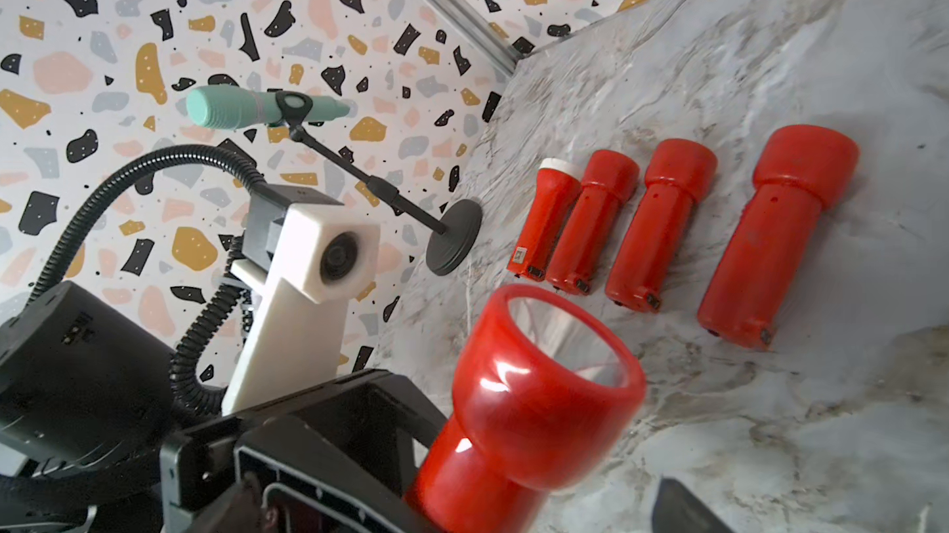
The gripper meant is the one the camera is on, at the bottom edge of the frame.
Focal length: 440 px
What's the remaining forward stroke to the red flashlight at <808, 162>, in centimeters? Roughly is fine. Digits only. 18
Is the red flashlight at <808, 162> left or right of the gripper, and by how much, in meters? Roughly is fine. 0.19 to the right
